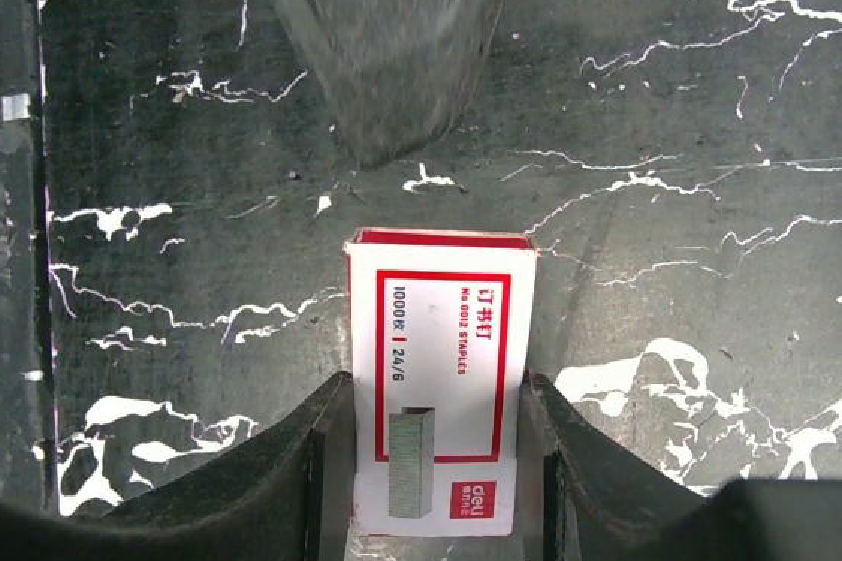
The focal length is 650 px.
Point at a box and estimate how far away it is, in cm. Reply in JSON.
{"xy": [437, 281], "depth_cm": 12.9}
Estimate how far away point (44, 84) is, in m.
0.221
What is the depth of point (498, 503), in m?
0.147
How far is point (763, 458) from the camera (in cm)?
19.8
